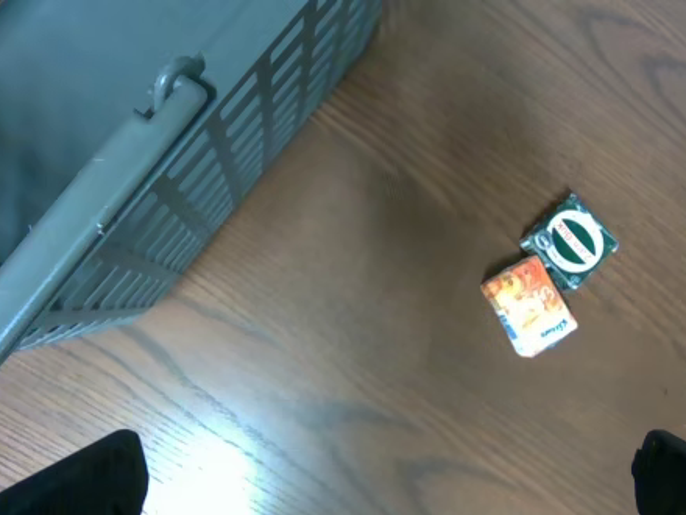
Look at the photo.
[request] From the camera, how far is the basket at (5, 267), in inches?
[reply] Roughly 6.6 inches from the viewpoint.
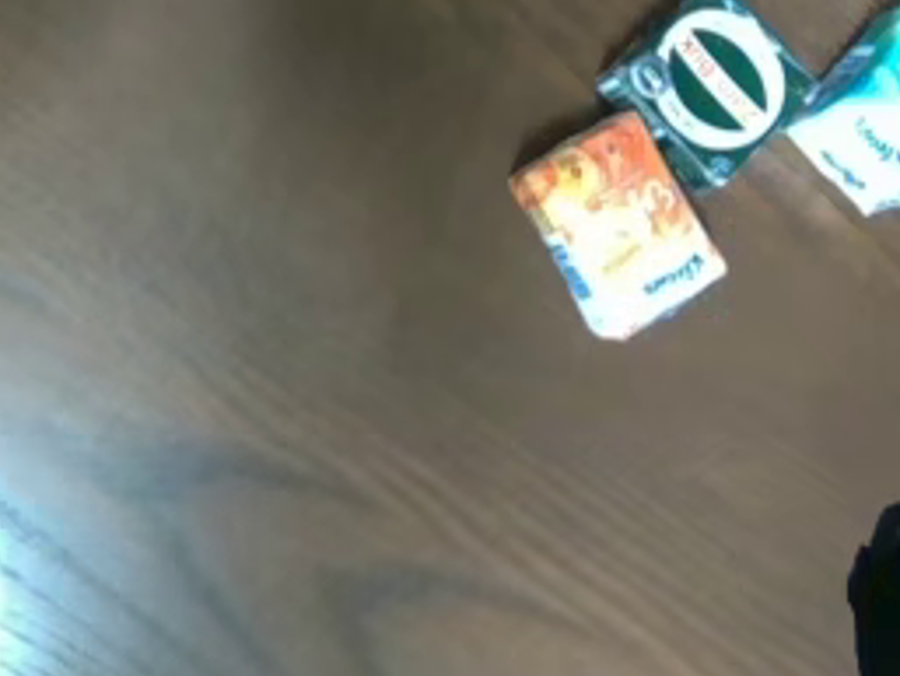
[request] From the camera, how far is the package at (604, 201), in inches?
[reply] Roughly 16.9 inches from the viewpoint.
